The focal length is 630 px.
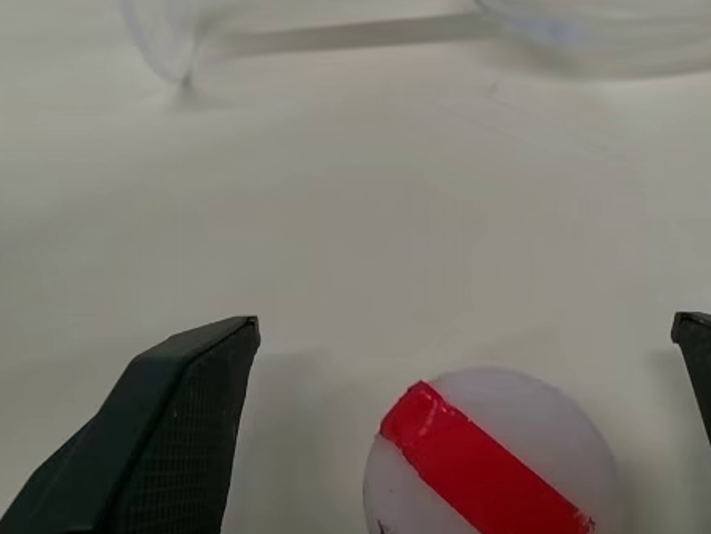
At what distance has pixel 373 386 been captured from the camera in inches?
4.22

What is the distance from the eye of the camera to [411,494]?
79 mm

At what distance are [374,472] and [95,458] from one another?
3.6 centimetres

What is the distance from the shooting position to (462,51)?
0.184 m

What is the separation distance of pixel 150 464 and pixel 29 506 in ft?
0.036

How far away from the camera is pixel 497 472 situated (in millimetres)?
78

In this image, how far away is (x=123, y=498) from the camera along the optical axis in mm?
60

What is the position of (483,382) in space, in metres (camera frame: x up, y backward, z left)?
(-0.016, -0.087, -0.018)

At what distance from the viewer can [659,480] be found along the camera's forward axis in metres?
0.090

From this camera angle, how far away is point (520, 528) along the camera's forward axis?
2.96 inches

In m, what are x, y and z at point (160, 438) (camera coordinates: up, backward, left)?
(-0.018, -0.067, 0.020)

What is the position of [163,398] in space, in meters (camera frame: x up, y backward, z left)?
(-0.014, -0.069, 0.020)

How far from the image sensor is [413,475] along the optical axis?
0.080m

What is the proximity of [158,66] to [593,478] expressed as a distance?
0.533 ft

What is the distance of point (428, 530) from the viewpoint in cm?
7.7

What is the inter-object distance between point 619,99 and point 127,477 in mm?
160
